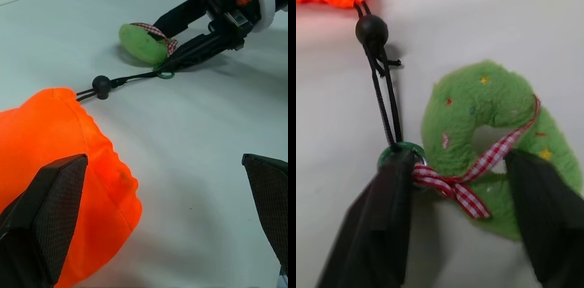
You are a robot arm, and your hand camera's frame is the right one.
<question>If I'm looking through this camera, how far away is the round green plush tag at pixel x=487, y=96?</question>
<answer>About 9.5 centimeters.</answer>
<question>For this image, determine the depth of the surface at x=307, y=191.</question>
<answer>About 9.4 centimeters.</answer>
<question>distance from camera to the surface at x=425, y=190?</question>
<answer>About 9.2 centimeters.</answer>
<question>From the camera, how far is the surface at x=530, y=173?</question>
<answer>About 7.8 centimeters.</answer>
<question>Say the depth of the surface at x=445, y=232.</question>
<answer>About 9.0 centimeters.</answer>
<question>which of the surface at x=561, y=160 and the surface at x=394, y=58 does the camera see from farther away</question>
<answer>The surface at x=394, y=58.</answer>
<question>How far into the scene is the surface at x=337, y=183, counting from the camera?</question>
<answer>About 9.6 centimeters.</answer>
